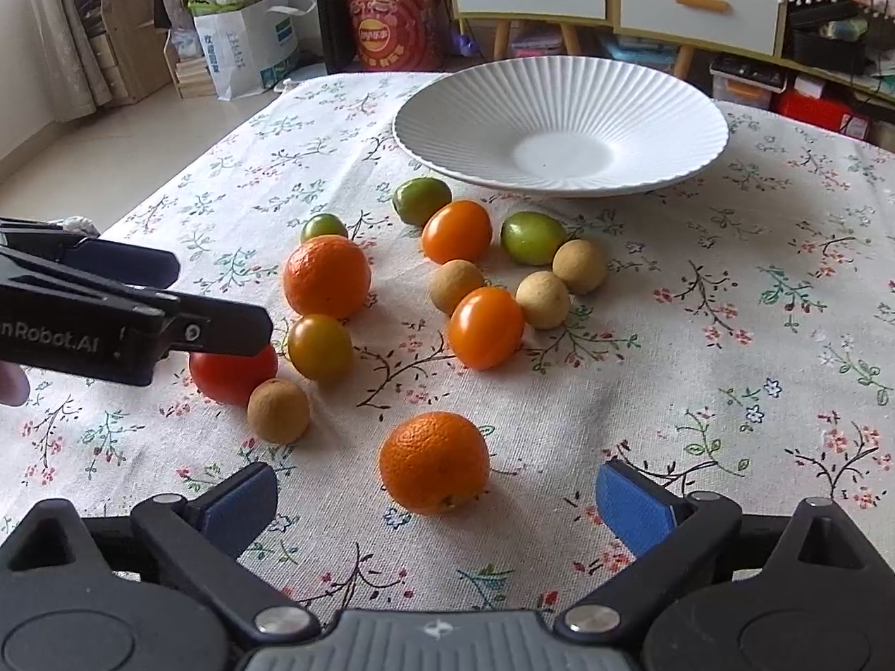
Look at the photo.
the small orange at (434, 462) width across - 36 millimeters
direct distance the white plate at (441, 131)–the small orange at (434, 462) - 234 millimeters
far object the small orange at (434, 462) vs the white plate at (441, 131) - the white plate
